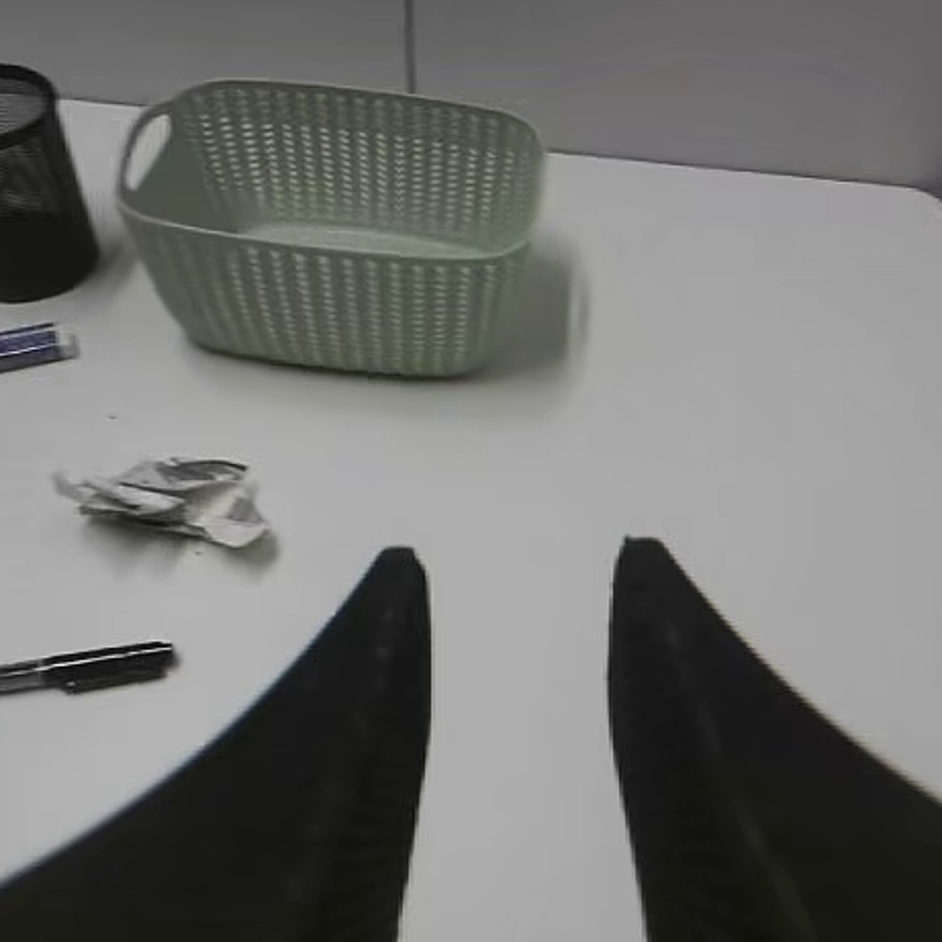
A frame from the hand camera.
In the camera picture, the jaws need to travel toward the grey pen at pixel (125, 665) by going down.
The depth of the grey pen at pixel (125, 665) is 397 millimetres.
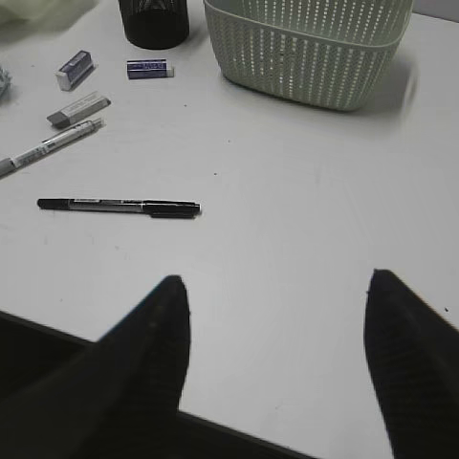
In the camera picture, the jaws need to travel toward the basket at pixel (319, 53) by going up.
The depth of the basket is 450 millimetres.
